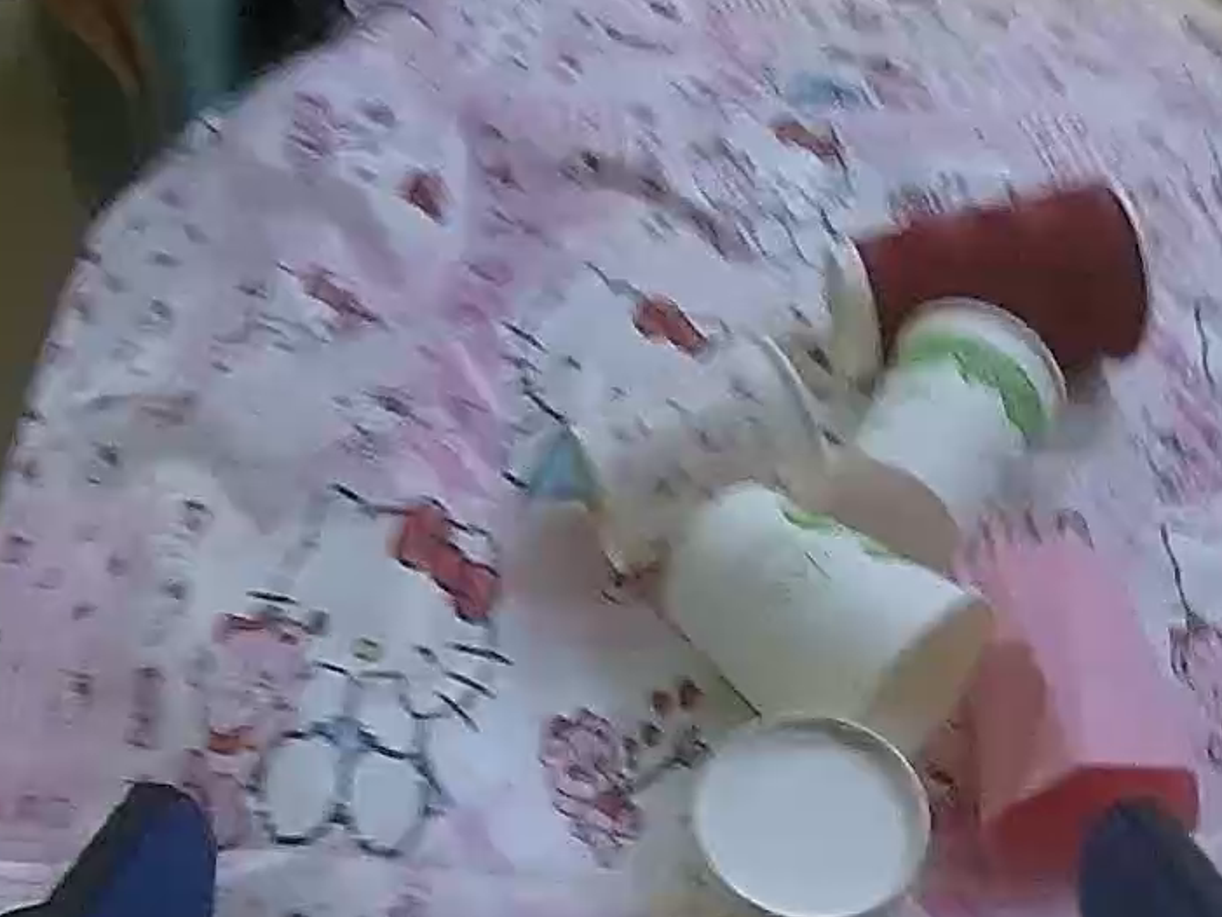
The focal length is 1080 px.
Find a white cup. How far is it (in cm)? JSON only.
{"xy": [821, 611], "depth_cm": 28.4}
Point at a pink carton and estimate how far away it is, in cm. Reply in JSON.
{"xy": [1083, 706], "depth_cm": 27.2}
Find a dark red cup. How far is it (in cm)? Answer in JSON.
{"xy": [1004, 271], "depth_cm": 41.0}
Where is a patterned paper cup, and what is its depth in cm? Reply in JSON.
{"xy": [787, 889], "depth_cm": 21.8}
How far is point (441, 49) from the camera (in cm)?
56.2
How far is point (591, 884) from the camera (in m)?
0.29
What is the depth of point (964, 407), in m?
0.36
